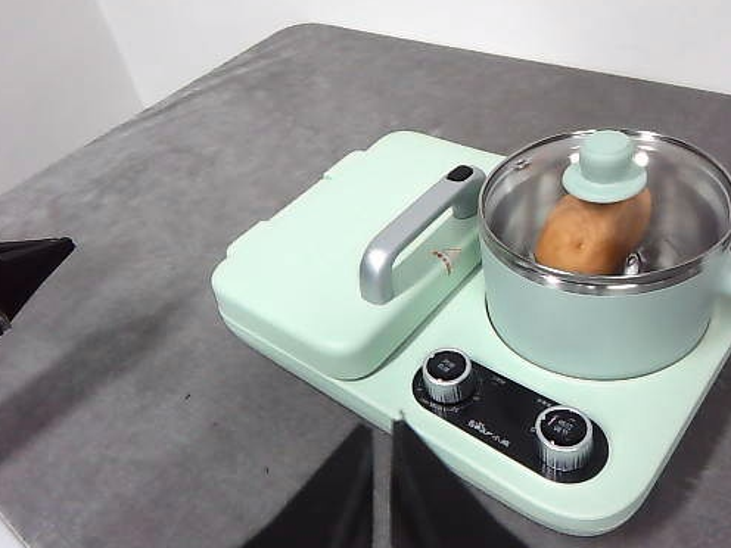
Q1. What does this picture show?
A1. A mint-green countertop cooking appliance with two knobs, a closed hinged section with a silver handle, and a pot with a brown potato-like object visible through its clear lid, all on a grey surface.

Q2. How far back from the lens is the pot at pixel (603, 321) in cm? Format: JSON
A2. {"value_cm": 39}

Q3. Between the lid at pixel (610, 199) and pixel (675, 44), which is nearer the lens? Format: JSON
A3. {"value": "lid at pixel (610, 199)"}

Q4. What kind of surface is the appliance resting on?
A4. A grey tabletop

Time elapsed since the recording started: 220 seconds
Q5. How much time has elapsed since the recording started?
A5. 220 seconds

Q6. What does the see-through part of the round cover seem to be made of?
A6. Clear glass

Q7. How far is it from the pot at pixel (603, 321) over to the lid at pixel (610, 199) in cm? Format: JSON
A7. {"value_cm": 7}

